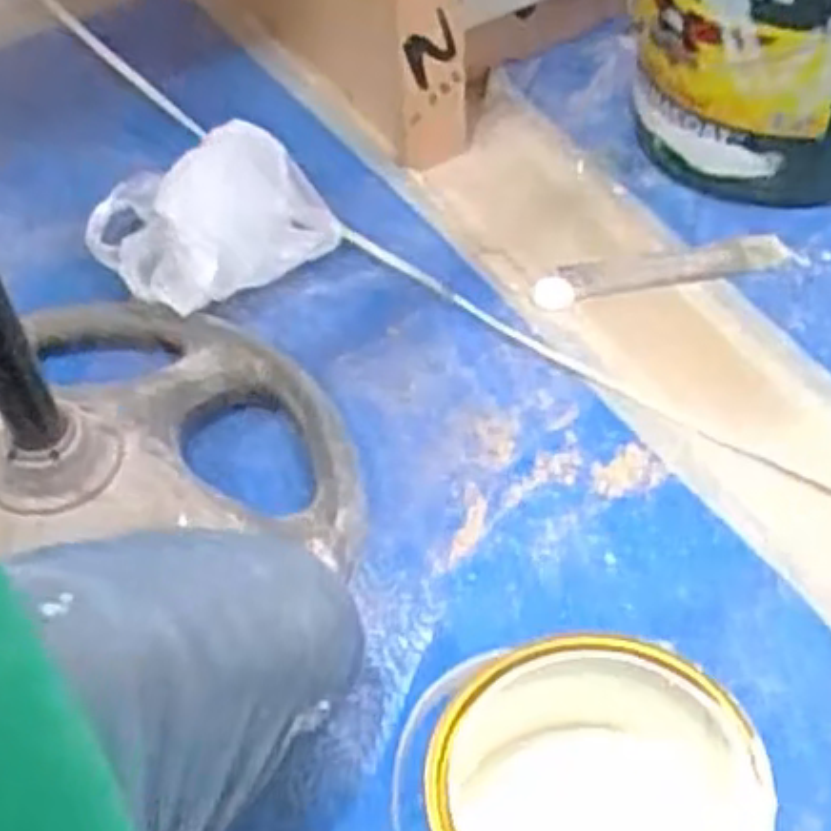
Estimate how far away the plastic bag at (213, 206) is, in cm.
104.2
